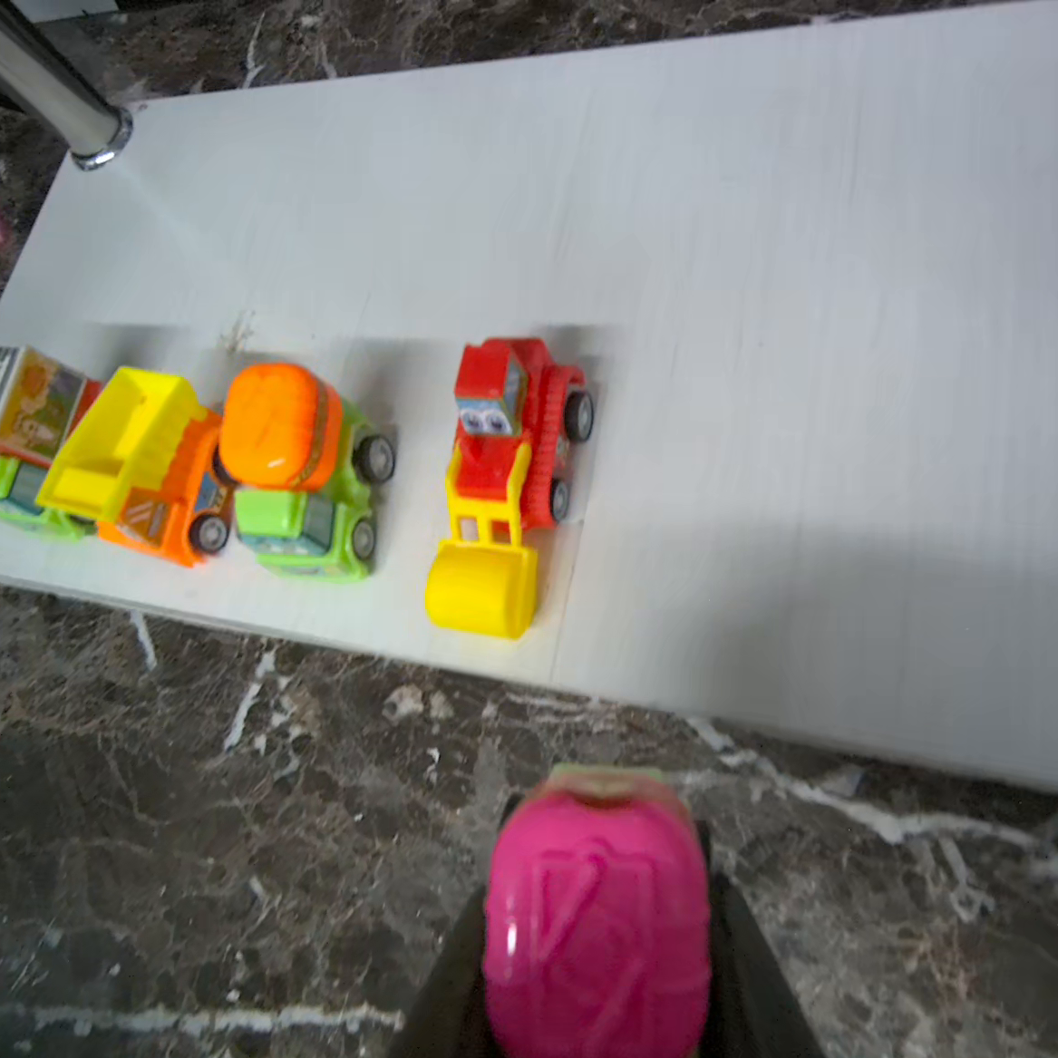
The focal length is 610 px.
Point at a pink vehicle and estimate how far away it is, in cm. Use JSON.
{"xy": [596, 908], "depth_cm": 6.7}
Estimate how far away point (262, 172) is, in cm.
23.5
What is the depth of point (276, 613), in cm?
18.0
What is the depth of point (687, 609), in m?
0.15
